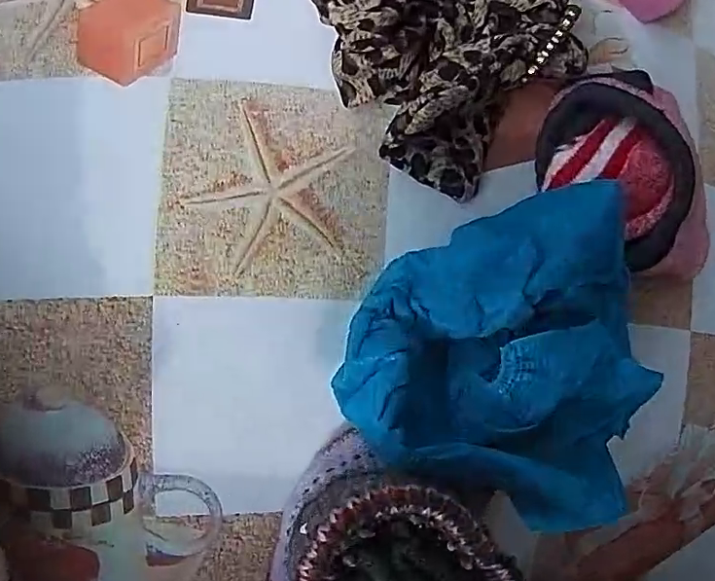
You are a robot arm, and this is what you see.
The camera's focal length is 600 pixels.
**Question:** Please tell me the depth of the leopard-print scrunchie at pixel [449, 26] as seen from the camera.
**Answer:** 15.5 cm

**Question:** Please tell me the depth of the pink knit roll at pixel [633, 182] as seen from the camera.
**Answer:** 15.8 cm

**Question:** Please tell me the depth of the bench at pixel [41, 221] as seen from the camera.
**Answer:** 14.5 cm

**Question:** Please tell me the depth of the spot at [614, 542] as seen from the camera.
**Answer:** 20.3 cm

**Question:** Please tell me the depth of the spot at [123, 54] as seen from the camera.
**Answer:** 15.0 cm

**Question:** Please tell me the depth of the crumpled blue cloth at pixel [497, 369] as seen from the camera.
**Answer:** 13.9 cm

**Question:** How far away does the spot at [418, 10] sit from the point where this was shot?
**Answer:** 14.5 cm

